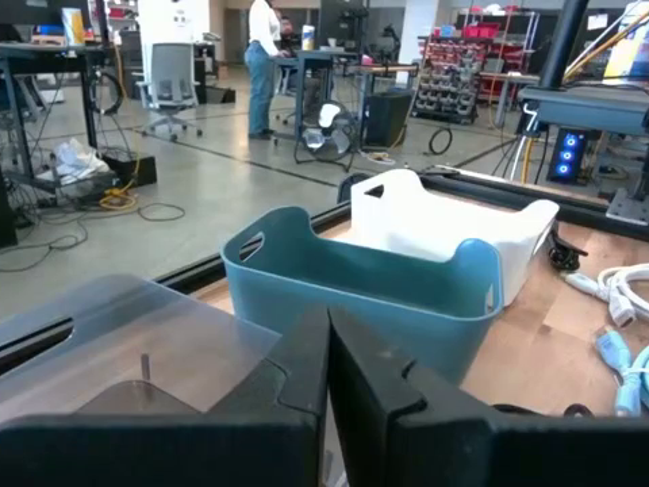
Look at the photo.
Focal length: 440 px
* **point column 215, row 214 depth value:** 102.2 in.
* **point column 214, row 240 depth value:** 91.5 in.
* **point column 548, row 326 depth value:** 15.7 in.
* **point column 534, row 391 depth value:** 12.9 in.
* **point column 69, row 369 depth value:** 11.9 in.
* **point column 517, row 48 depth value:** 173.4 in.
